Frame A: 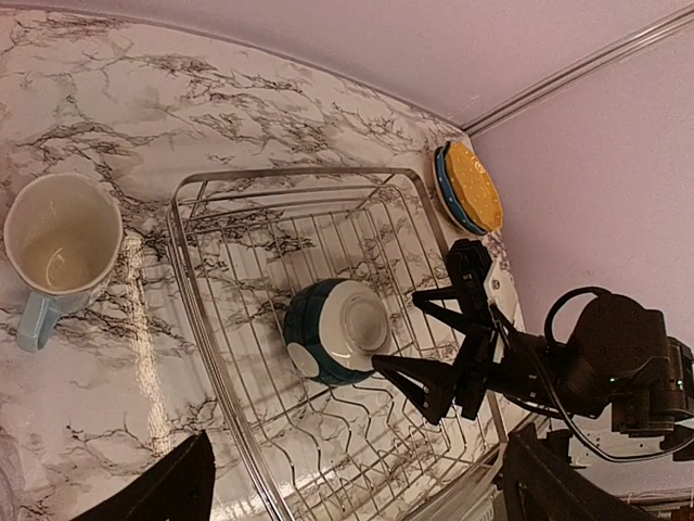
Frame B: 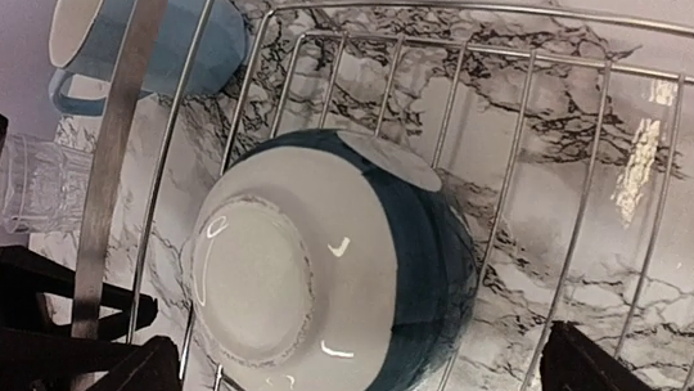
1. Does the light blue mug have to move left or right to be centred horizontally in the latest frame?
Right.
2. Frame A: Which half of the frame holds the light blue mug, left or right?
Left.
